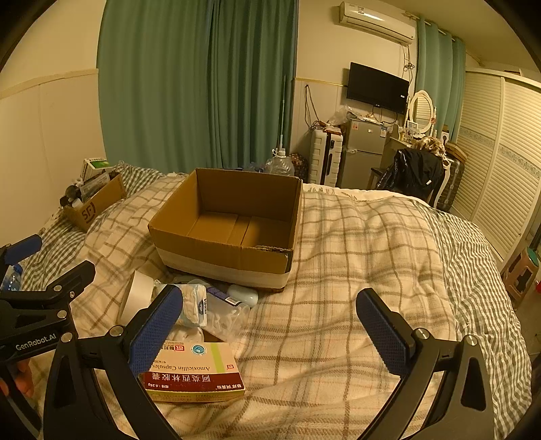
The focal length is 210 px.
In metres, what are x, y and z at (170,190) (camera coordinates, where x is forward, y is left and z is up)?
(0.527, 0.277, 0.103)

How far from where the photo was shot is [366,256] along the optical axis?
0.358m

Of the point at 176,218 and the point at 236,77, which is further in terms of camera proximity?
the point at 236,77

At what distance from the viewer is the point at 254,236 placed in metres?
0.419

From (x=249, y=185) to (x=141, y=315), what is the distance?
1.181ft

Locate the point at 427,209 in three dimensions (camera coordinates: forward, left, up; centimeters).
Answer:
(46.4, -44.3, 5.1)

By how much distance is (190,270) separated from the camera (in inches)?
12.46

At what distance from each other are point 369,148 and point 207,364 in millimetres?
2096

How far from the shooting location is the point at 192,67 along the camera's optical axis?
139.1cm

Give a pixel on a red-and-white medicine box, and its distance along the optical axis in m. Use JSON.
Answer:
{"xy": [194, 372], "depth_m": 0.168}

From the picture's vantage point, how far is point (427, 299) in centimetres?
26.4

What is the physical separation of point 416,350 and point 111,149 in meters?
1.222

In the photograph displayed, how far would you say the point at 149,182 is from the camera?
61.4cm

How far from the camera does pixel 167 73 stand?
106.4 centimetres

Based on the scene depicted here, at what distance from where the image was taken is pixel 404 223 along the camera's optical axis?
1.245ft

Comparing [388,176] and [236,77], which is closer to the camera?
[388,176]

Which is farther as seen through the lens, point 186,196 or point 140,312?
point 186,196

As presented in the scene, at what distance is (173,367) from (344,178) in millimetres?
2076

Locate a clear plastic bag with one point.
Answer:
[225,316]
